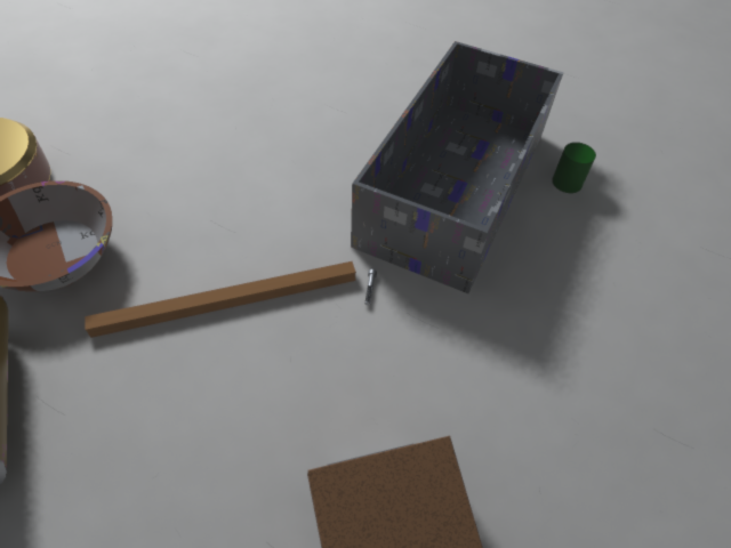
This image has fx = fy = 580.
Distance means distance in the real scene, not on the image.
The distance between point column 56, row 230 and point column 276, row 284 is 16.6 cm.
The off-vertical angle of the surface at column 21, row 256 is 90 deg.
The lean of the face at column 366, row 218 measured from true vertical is 0 deg.
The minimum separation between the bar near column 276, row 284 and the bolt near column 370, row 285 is 0.8 cm.
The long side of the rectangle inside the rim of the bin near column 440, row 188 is 18.2 cm.
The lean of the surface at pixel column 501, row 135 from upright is 90 deg.
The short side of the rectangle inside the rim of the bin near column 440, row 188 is 8.5 cm.
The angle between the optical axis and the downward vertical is 37 deg.
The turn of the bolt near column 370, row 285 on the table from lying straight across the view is 82 deg.
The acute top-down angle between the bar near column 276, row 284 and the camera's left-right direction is 17 deg.
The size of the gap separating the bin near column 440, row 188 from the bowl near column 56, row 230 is 15.9 cm.
